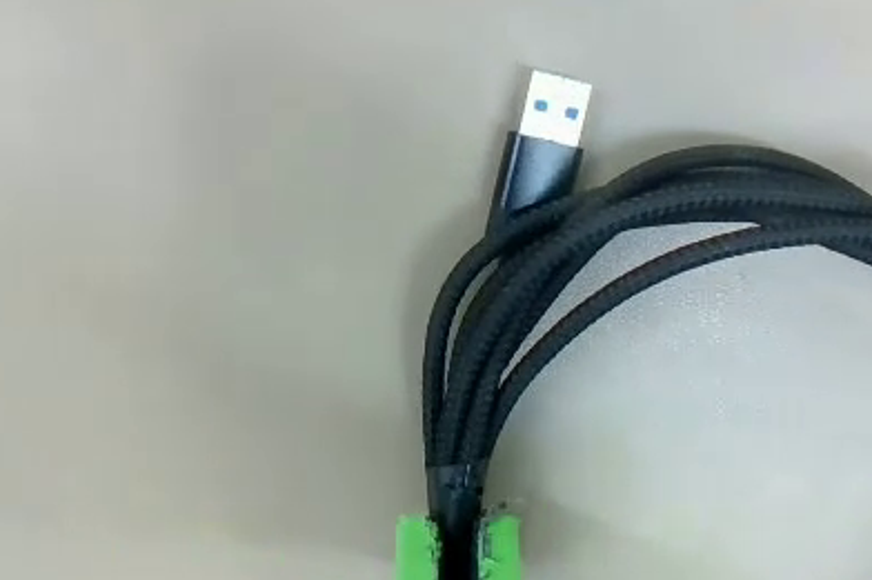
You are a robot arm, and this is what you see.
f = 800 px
width across the USB plug (m): 0.014
the USB plug size along longest axis (m): 0.026
the USB plug camera distance (m): 0.143
